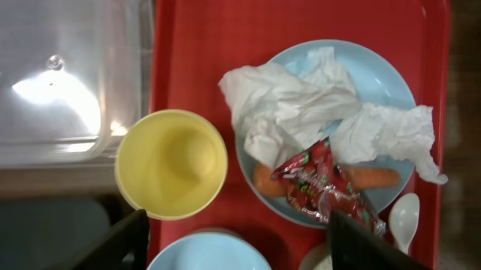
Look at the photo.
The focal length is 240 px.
Which of these is nearer to the robot's fingertips: the red shiny wrapper or the white napkin at column 388, row 130?

the red shiny wrapper

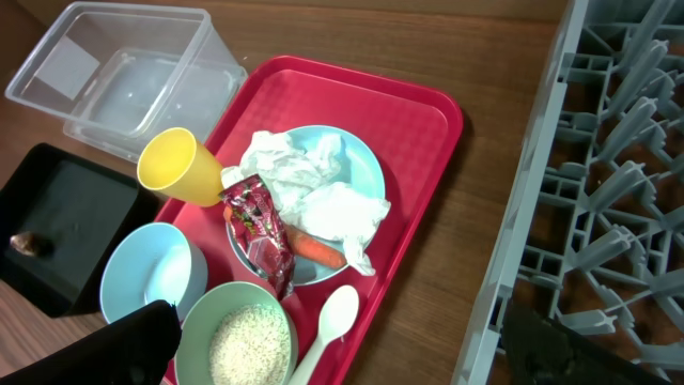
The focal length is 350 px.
Which of these is nearer to the robot's fingertips: the red wrapper or the cup at column 169, row 170?

the red wrapper

